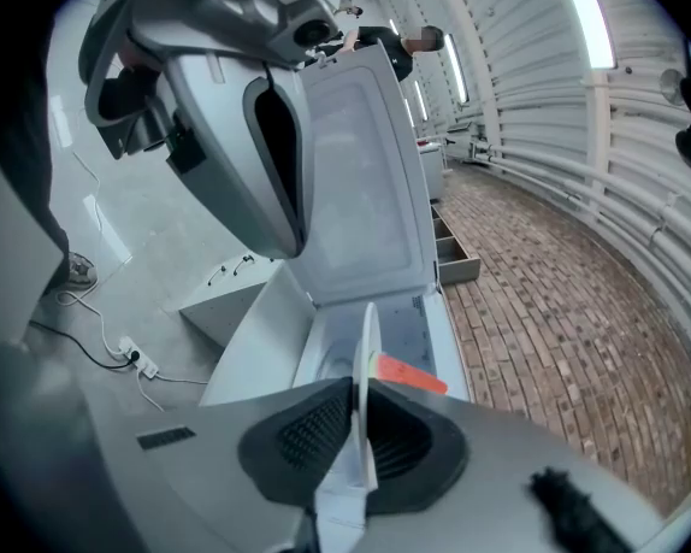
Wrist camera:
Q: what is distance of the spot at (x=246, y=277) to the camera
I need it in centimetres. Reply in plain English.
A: Looking through the camera, the spot at (x=246, y=277) is about 51.7cm away.
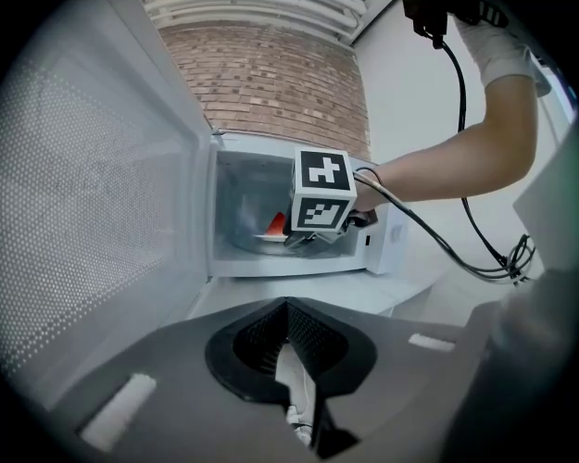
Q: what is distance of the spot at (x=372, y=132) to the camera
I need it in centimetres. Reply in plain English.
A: Looking through the camera, the spot at (x=372, y=132) is about 78.9cm away.
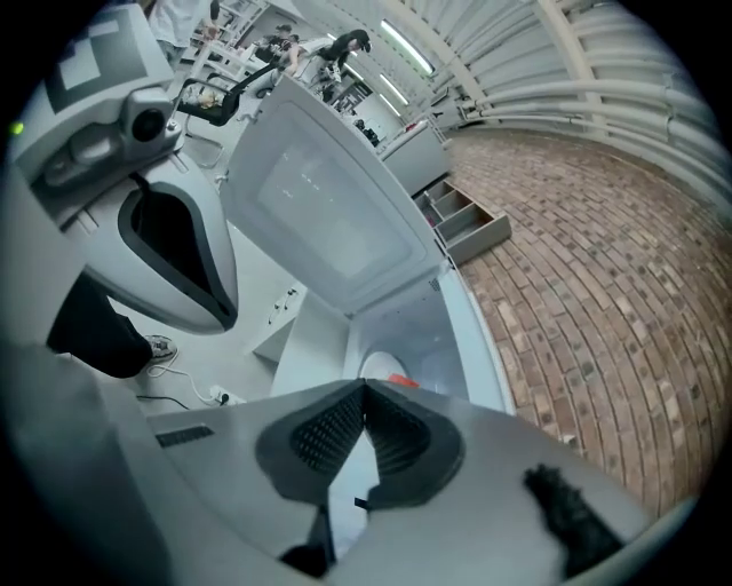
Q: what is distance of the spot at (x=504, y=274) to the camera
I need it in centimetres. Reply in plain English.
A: Looking through the camera, the spot at (x=504, y=274) is about 64.8cm away.
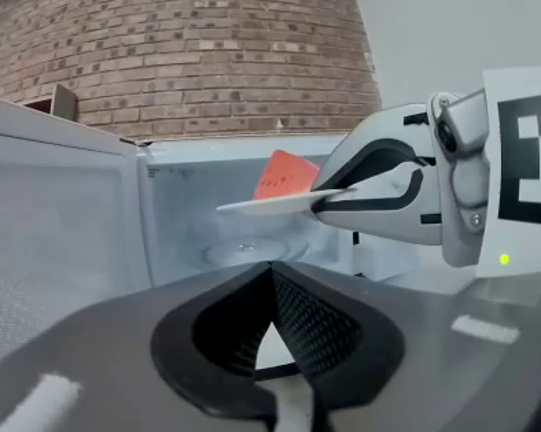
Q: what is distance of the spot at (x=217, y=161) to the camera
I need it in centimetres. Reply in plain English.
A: Looking through the camera, the spot at (x=217, y=161) is about 27.2cm away.
